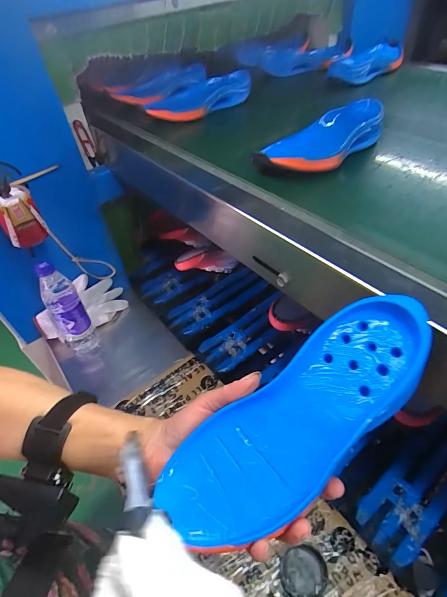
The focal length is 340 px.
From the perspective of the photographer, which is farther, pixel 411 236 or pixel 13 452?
pixel 411 236

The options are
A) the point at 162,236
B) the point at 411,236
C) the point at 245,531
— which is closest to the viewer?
the point at 245,531

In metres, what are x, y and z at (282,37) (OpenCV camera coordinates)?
(0.152, -0.666, 0.862)

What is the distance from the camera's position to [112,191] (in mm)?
688

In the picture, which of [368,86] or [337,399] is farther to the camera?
[368,86]

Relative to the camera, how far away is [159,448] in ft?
0.95

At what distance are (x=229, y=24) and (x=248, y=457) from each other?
2.837 feet

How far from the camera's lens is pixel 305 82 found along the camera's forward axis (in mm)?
725

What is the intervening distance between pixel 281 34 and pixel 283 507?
102.3 centimetres

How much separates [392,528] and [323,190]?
1.657 feet

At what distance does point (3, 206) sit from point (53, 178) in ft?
0.42

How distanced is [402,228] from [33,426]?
16.10 inches

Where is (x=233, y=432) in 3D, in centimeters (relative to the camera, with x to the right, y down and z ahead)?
(0.8, 10.7, 27.0)

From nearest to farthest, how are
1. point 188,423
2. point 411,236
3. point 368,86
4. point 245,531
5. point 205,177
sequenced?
point 245,531 < point 188,423 < point 411,236 < point 205,177 < point 368,86

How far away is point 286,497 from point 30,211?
576mm

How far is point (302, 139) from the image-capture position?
0.48 metres

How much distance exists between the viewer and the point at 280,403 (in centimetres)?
26.5

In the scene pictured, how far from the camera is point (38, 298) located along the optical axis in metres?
0.73

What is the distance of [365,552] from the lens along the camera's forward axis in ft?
1.52

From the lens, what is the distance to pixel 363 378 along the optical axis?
0.25 metres

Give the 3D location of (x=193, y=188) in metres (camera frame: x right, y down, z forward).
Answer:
(-0.041, -0.149, 0.458)

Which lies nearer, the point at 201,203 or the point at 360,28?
the point at 201,203

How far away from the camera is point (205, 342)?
76.8 cm
